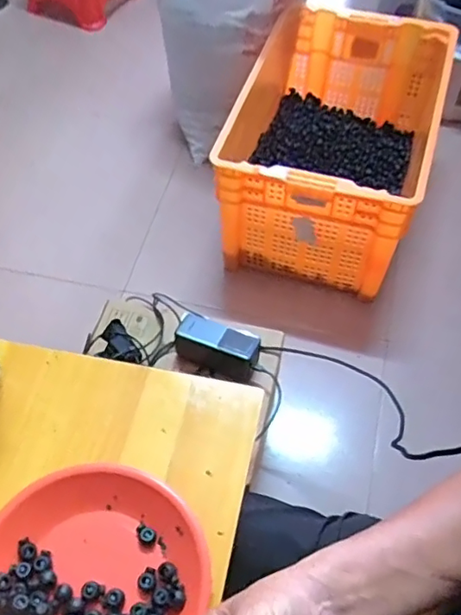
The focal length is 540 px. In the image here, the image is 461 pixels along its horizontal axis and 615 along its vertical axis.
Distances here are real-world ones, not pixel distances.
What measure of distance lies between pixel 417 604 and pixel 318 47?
4.339 ft

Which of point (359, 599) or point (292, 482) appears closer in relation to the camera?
point (359, 599)

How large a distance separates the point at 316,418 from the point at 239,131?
2.355ft

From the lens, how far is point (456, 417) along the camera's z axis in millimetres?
1133

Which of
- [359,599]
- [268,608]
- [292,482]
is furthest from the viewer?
[292,482]

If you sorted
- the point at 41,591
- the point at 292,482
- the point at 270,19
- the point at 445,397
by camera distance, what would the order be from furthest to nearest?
the point at 270,19 → the point at 445,397 → the point at 292,482 → the point at 41,591

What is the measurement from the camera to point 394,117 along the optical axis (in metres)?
1.470

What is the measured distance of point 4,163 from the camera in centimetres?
174.6

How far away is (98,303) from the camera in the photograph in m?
1.244

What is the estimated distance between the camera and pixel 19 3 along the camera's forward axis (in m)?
1.974

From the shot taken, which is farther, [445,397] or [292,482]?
[445,397]

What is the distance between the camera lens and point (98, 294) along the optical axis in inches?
49.30

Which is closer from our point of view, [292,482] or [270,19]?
[292,482]

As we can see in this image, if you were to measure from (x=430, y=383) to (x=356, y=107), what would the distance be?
0.744 metres

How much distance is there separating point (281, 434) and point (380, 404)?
0.191 m

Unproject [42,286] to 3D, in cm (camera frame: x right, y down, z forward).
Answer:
(-42.4, -4.3, 122.9)

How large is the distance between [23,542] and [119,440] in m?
0.124

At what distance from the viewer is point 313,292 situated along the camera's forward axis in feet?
4.124

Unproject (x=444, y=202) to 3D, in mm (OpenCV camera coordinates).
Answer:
(510, -243, 1352)

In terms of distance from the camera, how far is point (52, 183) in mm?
1702

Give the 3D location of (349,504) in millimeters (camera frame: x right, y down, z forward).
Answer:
(224, 373, 985)

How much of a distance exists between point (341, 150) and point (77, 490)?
1.183m

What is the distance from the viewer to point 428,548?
1.182 feet
